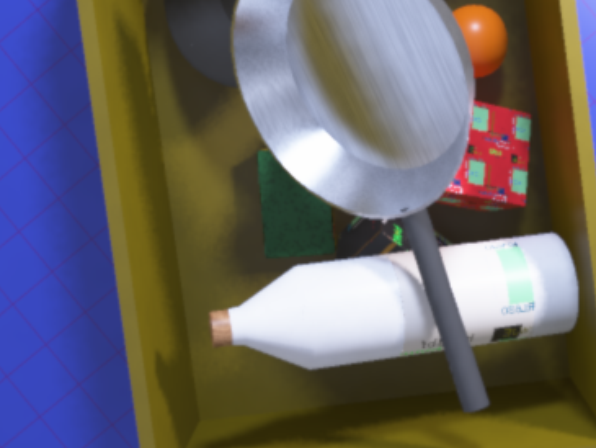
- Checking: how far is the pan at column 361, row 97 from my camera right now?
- 100.0 centimeters
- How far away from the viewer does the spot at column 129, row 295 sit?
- 99.4 centimeters
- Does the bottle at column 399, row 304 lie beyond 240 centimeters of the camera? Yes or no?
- no
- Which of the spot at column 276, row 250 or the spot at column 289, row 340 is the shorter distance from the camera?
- the spot at column 289, row 340
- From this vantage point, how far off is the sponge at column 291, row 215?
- 116.5 centimeters
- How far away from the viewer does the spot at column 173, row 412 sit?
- 110.2 centimeters
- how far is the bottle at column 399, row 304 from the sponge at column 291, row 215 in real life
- 20.5 centimeters
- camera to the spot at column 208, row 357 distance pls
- 121.9 centimeters
